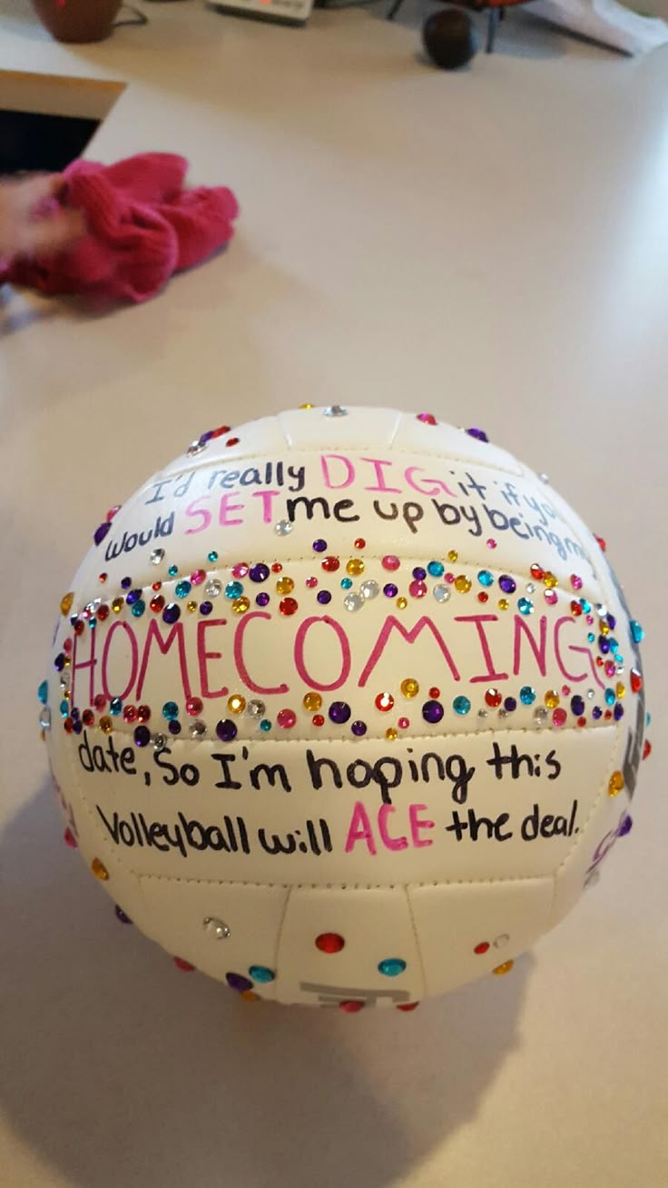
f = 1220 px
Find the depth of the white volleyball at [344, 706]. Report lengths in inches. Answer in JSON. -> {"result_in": 15.9}
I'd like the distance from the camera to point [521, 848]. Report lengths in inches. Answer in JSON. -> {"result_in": 16.6}
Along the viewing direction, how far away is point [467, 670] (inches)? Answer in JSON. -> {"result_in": 16.3}
